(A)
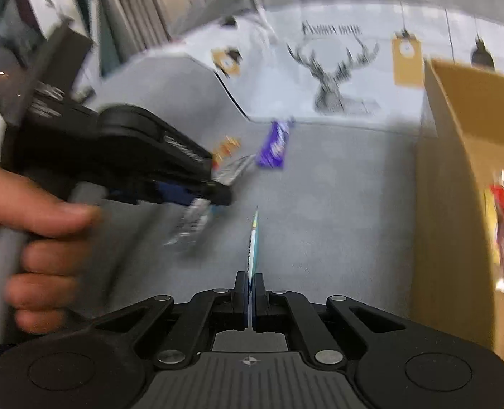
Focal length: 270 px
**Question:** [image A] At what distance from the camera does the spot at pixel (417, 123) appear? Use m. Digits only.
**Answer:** 0.369

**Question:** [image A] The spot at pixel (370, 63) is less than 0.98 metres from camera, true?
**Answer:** Yep.

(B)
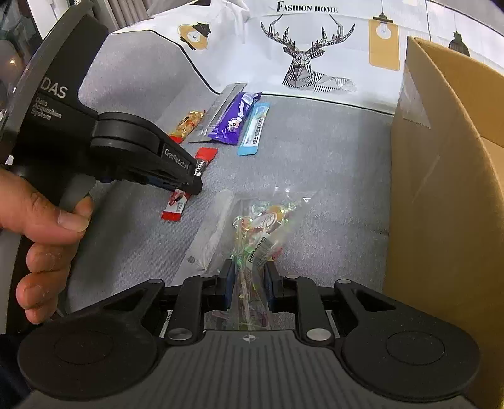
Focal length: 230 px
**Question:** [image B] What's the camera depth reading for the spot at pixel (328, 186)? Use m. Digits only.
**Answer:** 0.227

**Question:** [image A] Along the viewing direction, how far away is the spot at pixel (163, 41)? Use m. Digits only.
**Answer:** 0.826

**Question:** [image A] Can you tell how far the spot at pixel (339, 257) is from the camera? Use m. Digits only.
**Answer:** 0.251

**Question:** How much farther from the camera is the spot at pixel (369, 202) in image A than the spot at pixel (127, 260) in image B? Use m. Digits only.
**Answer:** 0.080

